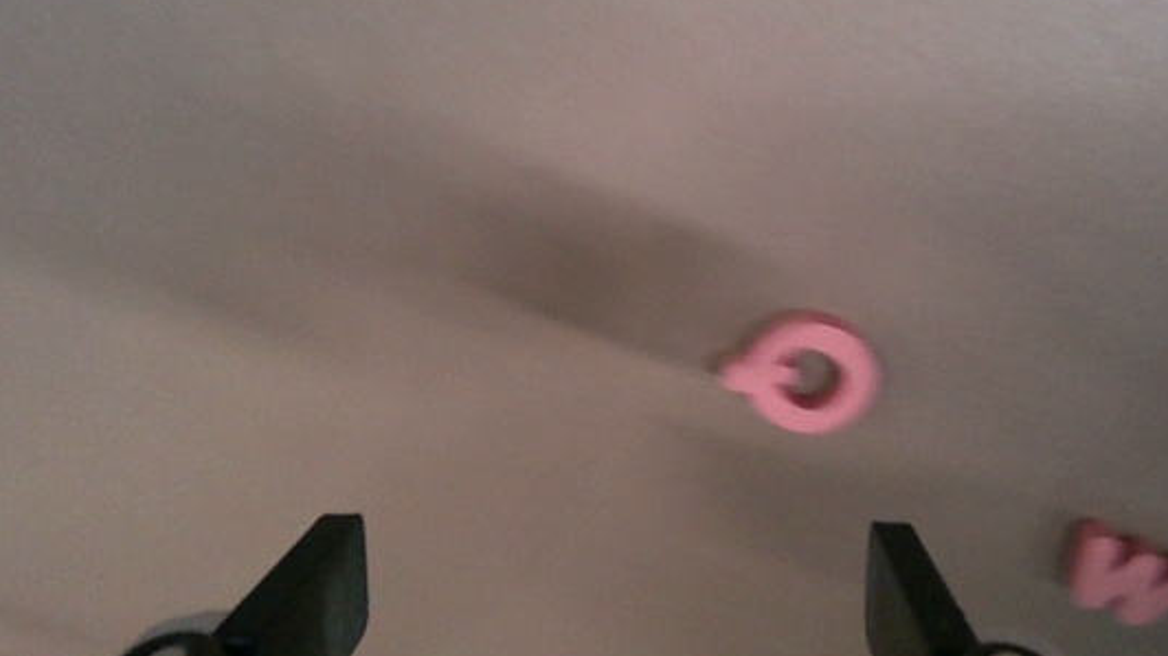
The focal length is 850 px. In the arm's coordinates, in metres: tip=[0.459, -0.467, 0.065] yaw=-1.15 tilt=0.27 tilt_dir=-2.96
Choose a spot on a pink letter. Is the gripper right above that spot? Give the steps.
Pink letter: pixel (802, 371)
Where the gripper would land: (651, 379)
Offset right in the picture ≈ 0.041 m
Offset up in the picture ≈ 0.004 m
Picture right, in the arm's axes = (cos(yaw), sin(yaw)) = (cos(-1.15), sin(-1.15)) = (0.408, -0.913)
Picture up, in the arm's axes = (-sin(yaw), cos(yaw)) = (0.913, 0.408)
Move = offset right · picture right + offset up · picture up = 0.041 · (0.408, -0.913) + 0.004 · (0.913, 0.408) = (0.020, -0.036) m
Target = tip + move = (0.459, -0.467) + (0.020, -0.036) = (0.479, -0.503) m
Length of the move = √(0.020² + (-0.036)²) = 0.041 m
Lined up (within 0.02 m)? 0.041 ≥ 0.02, so no
